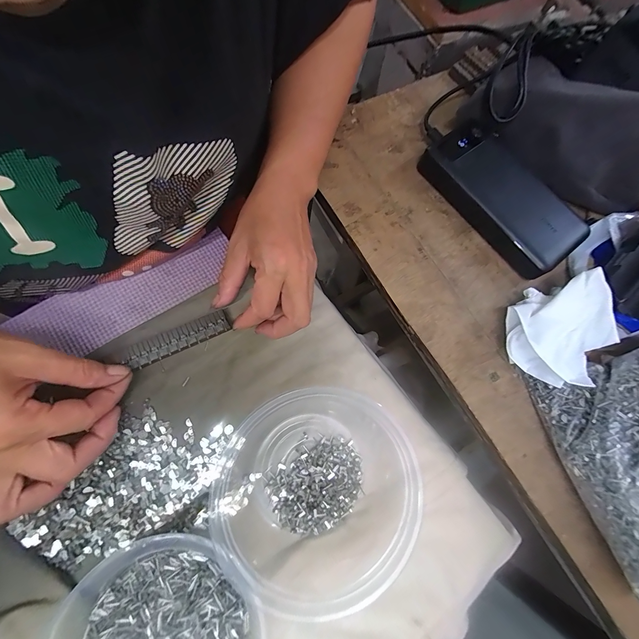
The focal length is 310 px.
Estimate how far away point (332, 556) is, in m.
0.198
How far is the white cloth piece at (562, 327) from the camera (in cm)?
24.8
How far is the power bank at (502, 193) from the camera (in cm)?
28.5
